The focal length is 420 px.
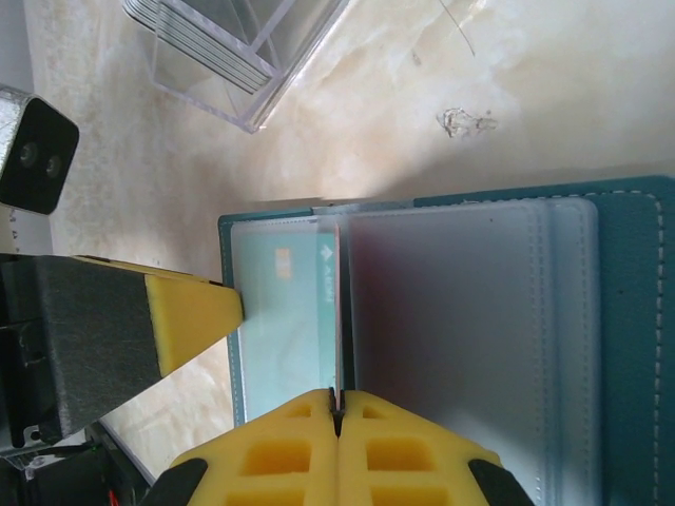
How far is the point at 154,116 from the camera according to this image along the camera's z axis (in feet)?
0.840

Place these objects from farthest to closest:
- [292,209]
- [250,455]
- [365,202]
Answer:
[292,209], [365,202], [250,455]

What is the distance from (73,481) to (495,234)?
46.3 cm

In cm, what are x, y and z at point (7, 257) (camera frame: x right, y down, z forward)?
(-11.6, 0.0, 14.4)

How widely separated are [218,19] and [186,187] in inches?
4.77

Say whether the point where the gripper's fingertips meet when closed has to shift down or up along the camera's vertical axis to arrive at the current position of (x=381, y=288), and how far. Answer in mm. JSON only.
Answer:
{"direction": "up", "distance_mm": 26}

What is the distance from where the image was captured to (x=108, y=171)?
0.346 meters

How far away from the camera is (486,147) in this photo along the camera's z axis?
0.100 metres

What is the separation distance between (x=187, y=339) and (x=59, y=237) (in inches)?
20.35

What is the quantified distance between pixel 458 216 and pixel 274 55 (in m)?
0.096

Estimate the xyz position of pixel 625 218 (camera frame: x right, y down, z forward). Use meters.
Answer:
(0.055, -0.007, 0.078)

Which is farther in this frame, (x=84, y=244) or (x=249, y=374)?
(x=84, y=244)

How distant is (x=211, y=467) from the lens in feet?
0.200

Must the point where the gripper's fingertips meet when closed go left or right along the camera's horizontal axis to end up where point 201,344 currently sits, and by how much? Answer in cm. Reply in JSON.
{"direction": "left", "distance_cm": 5.0}

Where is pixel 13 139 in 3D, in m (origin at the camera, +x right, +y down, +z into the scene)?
(-0.117, -0.043, 0.148)

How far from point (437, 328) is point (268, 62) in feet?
0.350

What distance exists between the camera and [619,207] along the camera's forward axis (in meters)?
0.079

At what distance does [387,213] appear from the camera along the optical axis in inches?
4.69

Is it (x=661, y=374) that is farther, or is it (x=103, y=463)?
(x=103, y=463)

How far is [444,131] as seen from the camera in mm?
108

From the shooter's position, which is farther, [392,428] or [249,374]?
[249,374]

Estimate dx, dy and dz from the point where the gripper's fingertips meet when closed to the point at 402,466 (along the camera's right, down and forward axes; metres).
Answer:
(0.011, 0.001, -0.022)

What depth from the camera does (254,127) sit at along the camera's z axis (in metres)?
0.173

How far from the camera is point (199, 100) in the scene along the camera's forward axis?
0.683 feet

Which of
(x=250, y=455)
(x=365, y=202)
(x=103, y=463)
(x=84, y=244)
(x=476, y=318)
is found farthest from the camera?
(x=84, y=244)

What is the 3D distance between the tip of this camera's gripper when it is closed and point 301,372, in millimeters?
59

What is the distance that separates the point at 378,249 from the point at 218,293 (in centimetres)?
7.2
